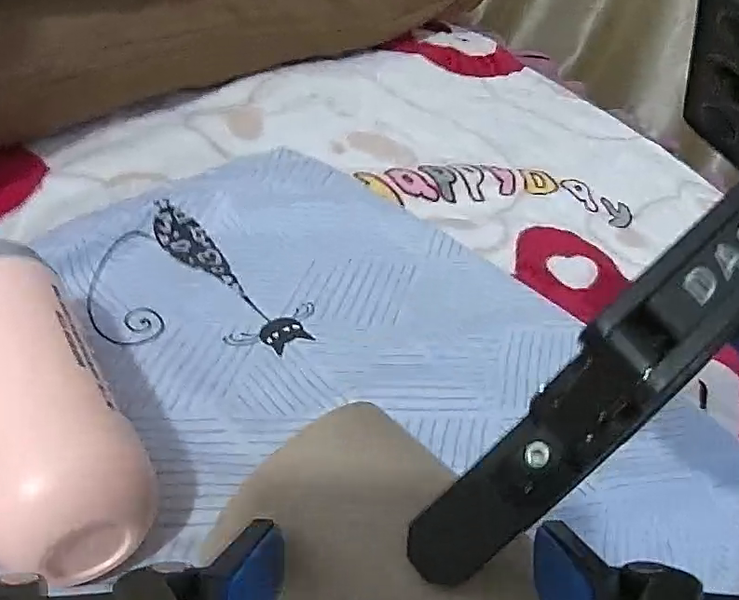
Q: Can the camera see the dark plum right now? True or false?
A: False
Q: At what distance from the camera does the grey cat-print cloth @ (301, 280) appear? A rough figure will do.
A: 33 centimetres, roughly.
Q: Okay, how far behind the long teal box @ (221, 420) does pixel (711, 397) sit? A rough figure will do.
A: I don't see a long teal box.
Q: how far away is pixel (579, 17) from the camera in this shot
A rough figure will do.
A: Depth: 99 centimetres.
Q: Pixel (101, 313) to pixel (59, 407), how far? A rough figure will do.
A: That's roughly 11 centimetres.
